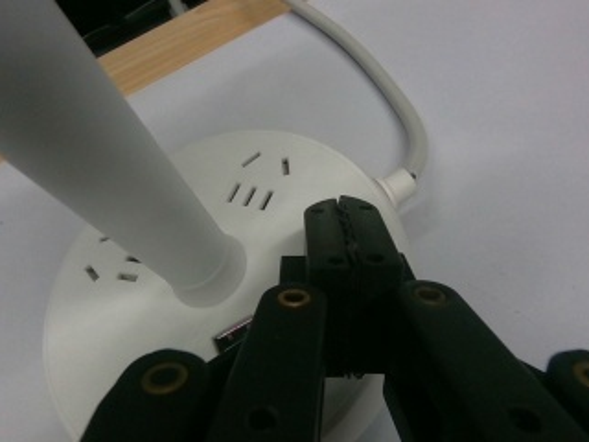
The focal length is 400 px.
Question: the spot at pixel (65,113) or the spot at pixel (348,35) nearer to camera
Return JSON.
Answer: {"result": "spot at pixel (65,113)"}

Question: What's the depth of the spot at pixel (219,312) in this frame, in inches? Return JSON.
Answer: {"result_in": 4.5}

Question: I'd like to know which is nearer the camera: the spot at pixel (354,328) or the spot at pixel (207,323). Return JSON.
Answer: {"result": "spot at pixel (354,328)"}

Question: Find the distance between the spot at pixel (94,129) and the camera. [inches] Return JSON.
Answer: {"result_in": 2.6}

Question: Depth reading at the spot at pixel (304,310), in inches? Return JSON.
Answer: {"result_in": 2.7}

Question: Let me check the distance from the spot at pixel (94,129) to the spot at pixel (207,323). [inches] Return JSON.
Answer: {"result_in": 2.6}

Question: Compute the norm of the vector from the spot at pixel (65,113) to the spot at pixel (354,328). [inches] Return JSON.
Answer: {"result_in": 2.5}

